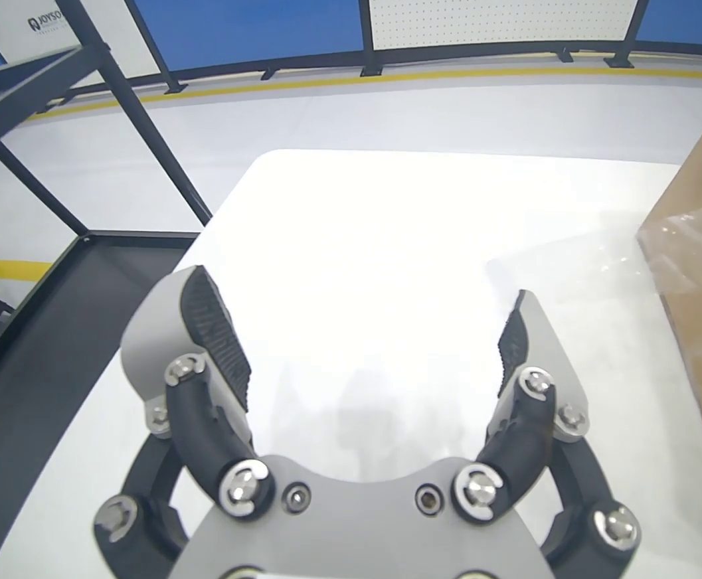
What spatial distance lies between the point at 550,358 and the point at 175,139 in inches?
87.38

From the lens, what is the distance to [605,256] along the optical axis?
24.4cm

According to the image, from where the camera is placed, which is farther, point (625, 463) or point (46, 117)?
point (46, 117)

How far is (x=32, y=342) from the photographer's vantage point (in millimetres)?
569

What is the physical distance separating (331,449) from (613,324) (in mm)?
211

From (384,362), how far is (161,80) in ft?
9.625

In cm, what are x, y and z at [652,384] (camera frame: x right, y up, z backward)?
(19.1, -6.1, -18.7)

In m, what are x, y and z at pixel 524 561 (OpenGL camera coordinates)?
(0.031, -0.049, -0.054)

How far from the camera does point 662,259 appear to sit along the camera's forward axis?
0.702 feet

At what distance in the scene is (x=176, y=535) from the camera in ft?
0.233

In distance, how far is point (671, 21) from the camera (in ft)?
4.615

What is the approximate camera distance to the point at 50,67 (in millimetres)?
299

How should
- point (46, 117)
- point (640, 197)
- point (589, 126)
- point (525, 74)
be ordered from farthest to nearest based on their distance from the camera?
point (46, 117)
point (525, 74)
point (589, 126)
point (640, 197)

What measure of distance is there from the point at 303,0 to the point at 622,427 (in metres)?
2.392

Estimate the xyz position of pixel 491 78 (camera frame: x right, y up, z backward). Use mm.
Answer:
(810, 1228, -1729)

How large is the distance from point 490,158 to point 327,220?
191mm

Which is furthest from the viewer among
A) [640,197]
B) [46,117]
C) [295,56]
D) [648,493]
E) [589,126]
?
[46,117]

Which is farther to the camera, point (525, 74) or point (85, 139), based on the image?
point (85, 139)

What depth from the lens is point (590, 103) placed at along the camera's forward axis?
1467 mm

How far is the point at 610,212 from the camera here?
0.880 feet

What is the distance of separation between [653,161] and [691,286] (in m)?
1.525

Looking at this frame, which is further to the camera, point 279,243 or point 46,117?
point 46,117

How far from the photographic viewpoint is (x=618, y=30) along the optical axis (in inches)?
60.14
